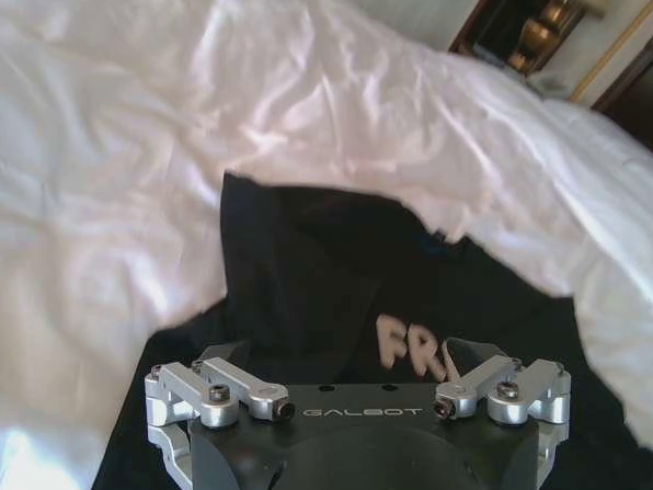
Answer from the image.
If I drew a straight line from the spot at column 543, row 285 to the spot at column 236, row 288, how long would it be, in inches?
They're about 18.8 inches apart.
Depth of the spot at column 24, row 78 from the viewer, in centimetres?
Its depth is about 36.8 centimetres.
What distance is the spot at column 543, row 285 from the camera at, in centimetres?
Depth: 61.9 centimetres.
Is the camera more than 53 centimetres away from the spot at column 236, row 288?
Nope.
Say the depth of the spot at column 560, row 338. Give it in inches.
20.1 inches, roughly.
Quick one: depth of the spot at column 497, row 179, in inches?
Approximately 33.1 inches.
